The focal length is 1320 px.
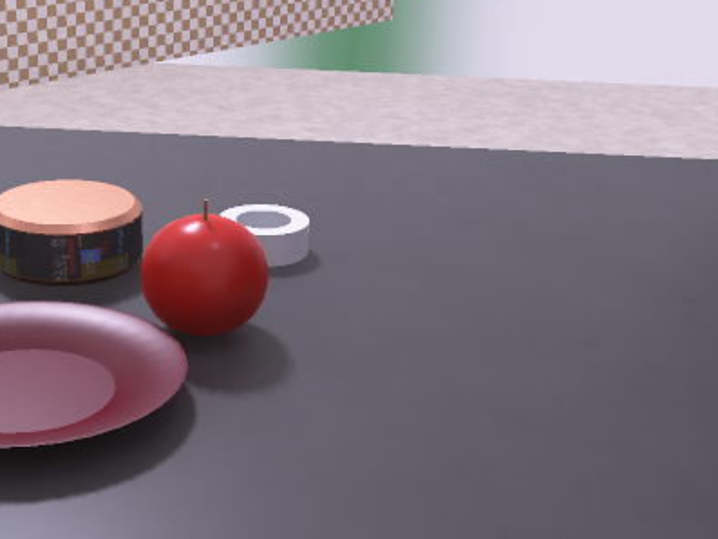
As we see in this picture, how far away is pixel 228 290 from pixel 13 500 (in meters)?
0.159

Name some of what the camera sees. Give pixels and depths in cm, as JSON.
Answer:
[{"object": "plate", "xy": [18, 373], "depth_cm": 59.2}, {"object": "can", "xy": [66, 232], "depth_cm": 68.5}]

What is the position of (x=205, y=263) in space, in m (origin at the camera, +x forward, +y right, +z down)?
(0.617, -0.072, -0.003)

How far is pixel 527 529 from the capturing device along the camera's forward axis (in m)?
0.506

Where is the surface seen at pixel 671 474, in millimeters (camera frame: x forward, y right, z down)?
(550, 127, 83)

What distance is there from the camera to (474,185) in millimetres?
900

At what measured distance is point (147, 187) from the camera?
33.94 inches

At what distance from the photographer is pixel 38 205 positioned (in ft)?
2.338

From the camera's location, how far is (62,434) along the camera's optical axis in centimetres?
52.3

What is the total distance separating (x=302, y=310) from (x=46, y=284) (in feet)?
0.457

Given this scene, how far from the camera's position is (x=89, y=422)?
539 millimetres

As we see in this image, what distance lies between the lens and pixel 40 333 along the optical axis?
0.622 metres

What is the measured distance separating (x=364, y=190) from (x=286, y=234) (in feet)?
0.493

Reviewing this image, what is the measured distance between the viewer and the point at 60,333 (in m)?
0.622

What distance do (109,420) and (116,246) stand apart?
0.184 metres
